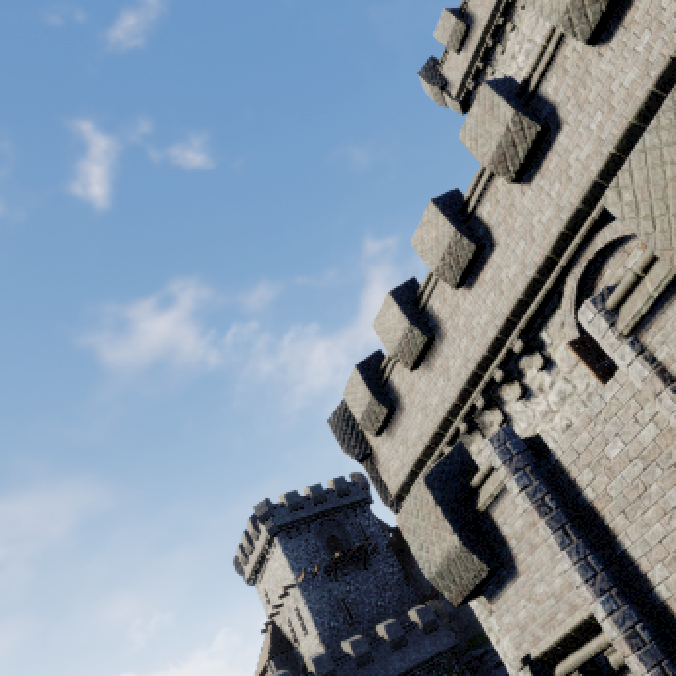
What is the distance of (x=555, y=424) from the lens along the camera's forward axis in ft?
43.9

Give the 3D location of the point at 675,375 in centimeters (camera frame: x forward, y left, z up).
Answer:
(678, -388, -42)

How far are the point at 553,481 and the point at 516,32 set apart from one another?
77.3ft

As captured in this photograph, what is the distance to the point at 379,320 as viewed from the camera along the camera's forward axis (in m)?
17.3

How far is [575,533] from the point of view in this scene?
8478mm

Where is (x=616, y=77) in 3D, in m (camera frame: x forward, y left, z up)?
(10.66, -5.04, 4.68)

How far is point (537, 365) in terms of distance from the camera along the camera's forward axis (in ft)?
44.0

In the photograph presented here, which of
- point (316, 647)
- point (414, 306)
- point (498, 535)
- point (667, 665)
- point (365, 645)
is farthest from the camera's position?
point (316, 647)

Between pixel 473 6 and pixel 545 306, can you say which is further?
pixel 473 6

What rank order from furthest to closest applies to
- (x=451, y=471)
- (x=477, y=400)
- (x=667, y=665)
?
(x=477, y=400) > (x=451, y=471) > (x=667, y=665)

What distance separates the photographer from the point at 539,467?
916cm

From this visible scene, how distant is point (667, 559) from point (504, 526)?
8.22 feet

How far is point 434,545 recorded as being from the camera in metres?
10.4

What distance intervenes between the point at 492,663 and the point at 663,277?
47.7m

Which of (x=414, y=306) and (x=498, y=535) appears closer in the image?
(x=498, y=535)

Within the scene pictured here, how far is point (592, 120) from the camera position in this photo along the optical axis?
11.2m

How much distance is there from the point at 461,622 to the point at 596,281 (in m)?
46.6

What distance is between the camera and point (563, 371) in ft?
42.7

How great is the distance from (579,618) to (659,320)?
436 centimetres

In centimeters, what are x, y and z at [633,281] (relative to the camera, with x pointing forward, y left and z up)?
(709, -355, 68)

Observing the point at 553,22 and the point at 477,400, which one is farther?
the point at 477,400

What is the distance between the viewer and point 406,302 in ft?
54.7

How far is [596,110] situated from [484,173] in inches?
125
